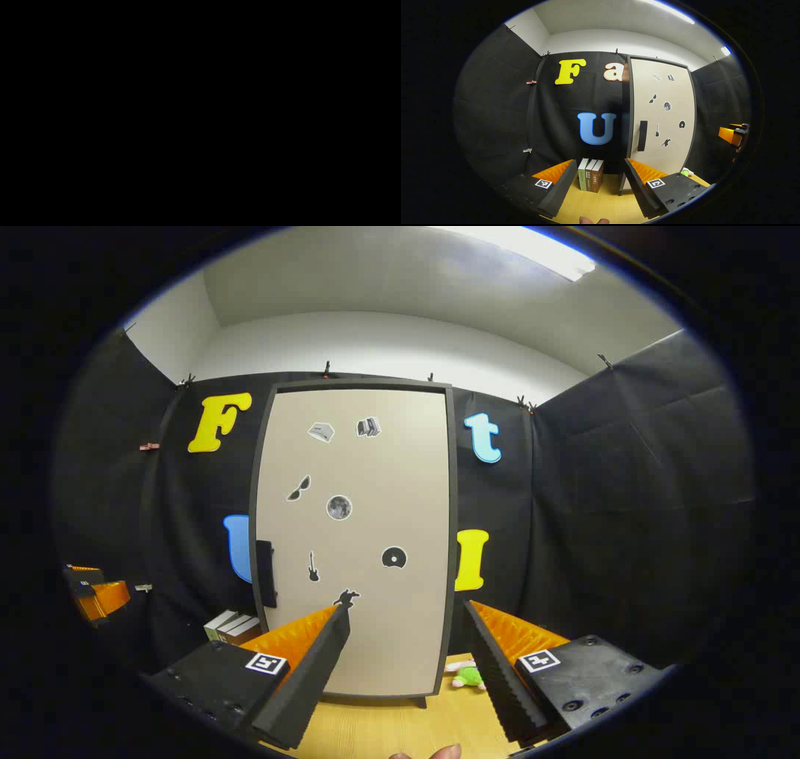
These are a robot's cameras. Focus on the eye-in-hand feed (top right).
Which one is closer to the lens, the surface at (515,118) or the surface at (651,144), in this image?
The surface at (651,144).
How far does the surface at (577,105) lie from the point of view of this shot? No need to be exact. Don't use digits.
Eighty-five centimetres.
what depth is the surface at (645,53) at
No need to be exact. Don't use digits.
Eighty-nine centimetres.
